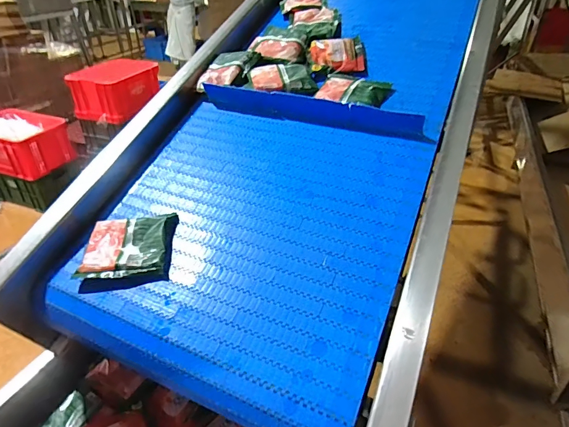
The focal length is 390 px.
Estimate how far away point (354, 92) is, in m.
0.805
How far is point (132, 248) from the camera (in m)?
0.632
